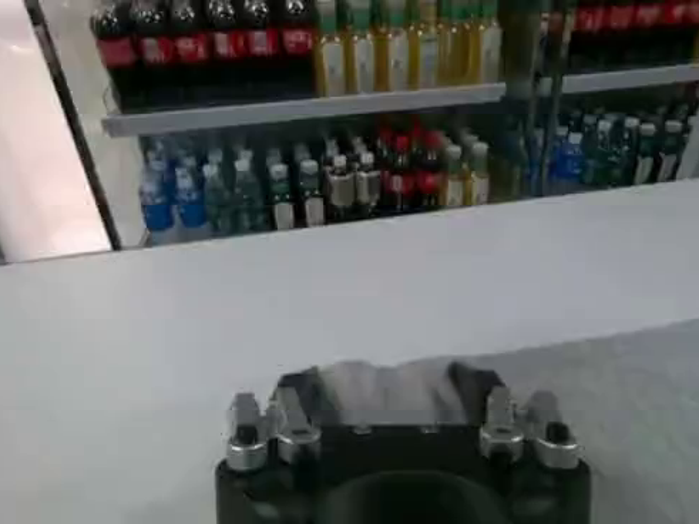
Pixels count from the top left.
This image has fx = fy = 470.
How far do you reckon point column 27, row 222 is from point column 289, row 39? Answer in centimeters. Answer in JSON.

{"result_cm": 128.8}

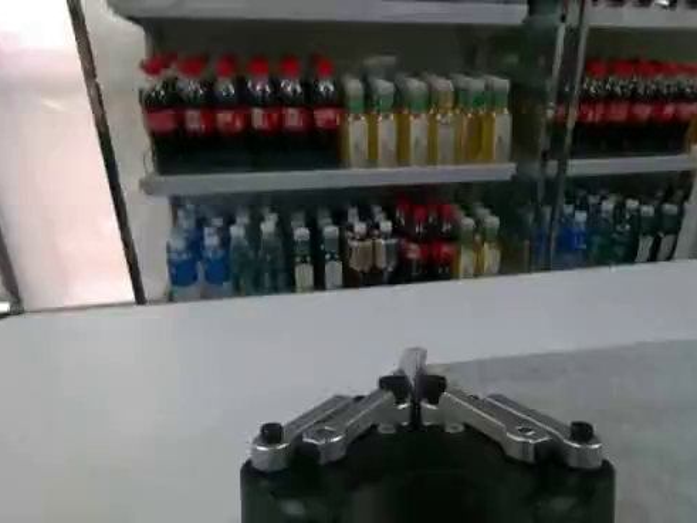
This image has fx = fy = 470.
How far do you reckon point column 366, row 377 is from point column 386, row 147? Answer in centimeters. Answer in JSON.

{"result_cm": 89.7}

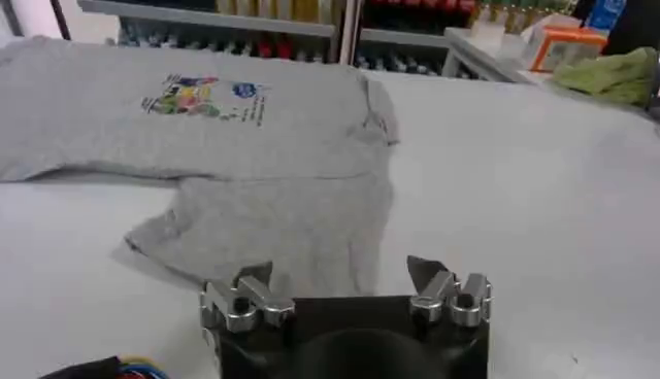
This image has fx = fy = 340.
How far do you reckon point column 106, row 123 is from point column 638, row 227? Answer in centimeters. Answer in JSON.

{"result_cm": 57.0}

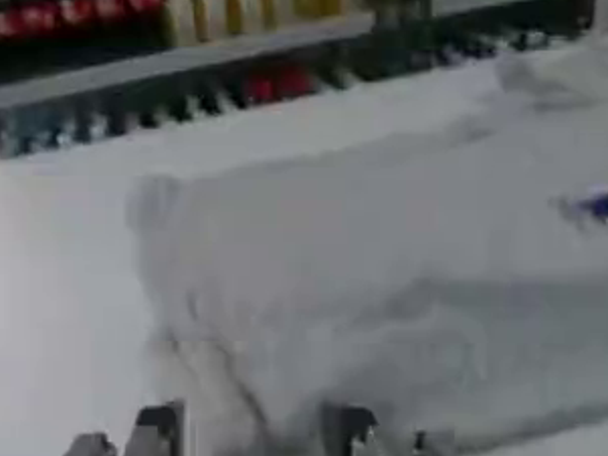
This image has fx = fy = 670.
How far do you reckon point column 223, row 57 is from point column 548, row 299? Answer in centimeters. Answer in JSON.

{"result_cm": 117.6}

